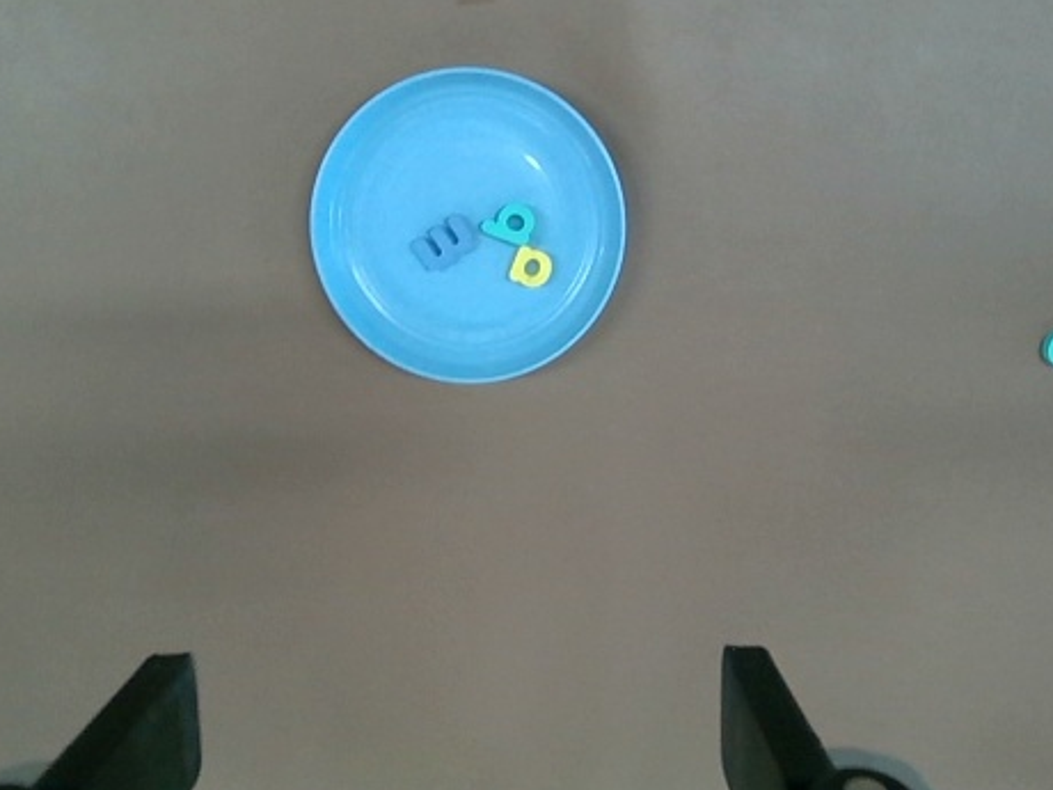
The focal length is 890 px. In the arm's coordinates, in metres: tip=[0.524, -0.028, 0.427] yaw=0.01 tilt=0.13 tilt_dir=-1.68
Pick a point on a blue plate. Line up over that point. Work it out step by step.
Blue plate: pixel (433, 166)
Going straight down, the gripper lands at: (514, 282)
Offset right in the picture ≈ -0.050 m
Offset up in the picture ≈ 0.076 m
Picture right, in the arm's axes = (cos(yaw), sin(yaw)) = (cos(0.01), sin(0.01)) = (1.000, 0.010)
Picture up, in the arm's axes = (-sin(yaw), cos(yaw)) = (-0.010, 1.000)
Move = offset right × picture right + offset up × picture up = -0.050 × (1.000, 0.010) + 0.076 × (-0.010, 1.000) = (-0.051, 0.075) m
Goal = tip + move = (0.524, -0.028) + (-0.051, 0.075) = (0.473, 0.047) m
Distance to move = √((-0.051)² + 0.075²) = 0.091 m
Lined up to begin with (within 0.02 m)? 0.091 ≥ 0.02, so no
